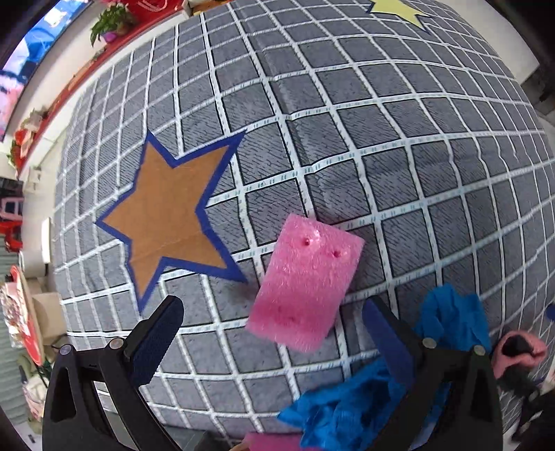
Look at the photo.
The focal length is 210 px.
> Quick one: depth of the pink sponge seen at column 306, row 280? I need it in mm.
104 millimetres
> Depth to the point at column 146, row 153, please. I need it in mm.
150 millimetres
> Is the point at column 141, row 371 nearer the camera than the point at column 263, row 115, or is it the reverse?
the point at column 141, row 371
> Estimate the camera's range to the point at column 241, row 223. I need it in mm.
132 millimetres
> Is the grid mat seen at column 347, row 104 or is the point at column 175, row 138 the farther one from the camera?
the point at column 175, row 138
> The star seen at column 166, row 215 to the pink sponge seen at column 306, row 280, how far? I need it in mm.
109 millimetres
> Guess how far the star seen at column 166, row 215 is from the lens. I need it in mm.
143 millimetres
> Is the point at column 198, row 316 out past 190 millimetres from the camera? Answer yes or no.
no
